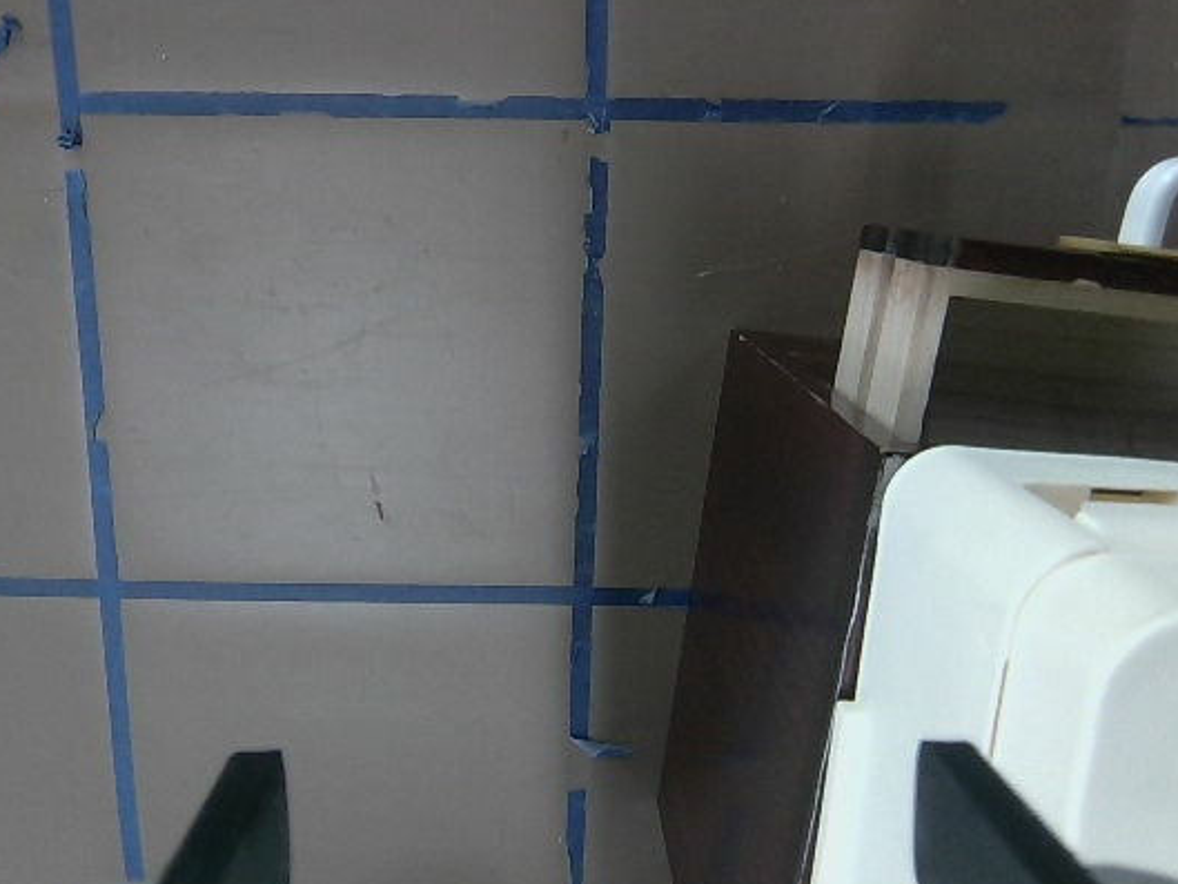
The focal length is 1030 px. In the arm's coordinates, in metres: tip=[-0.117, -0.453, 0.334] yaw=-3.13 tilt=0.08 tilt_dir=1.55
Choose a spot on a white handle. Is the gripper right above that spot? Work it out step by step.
White handle: pixel (1147, 210)
Spot straight below the gripper: (546, 385)
Gap right in the picture ≈ 0.248 m
Gap up in the picture ≈ 0.078 m
Picture right, in the arm's axes = (cos(yaw), sin(yaw)) = (cos(-3.13), sin(-3.13)) = (-1.000, -0.012)
Picture up, in the arm's axes = (-sin(yaw), cos(yaw)) = (0.012, -1.000)
Move = gap right * picture right + gap up * picture up = 0.248 * (-1.000, -0.012) + 0.078 * (0.012, -1.000) = (-0.247, -0.081) m
Goal = tip + move = (-0.117, -0.453) + (-0.247, -0.081) = (-0.364, -0.534) m
Length of the move = sqrt((-0.247)^2 + (-0.081)^2) = 0.260 m
Lined up (within 0.02 m)? 0.260 >= 0.02, so no
